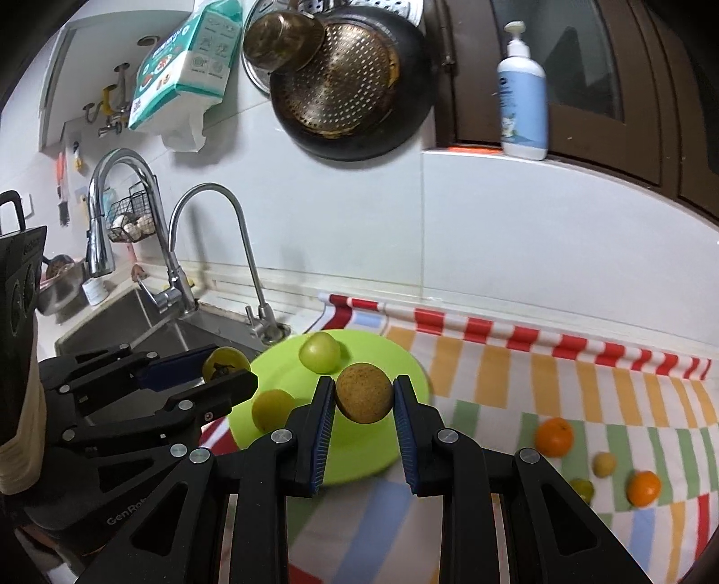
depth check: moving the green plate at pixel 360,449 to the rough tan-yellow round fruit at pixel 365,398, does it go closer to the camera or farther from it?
closer
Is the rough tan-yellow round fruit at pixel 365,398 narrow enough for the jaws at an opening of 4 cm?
yep
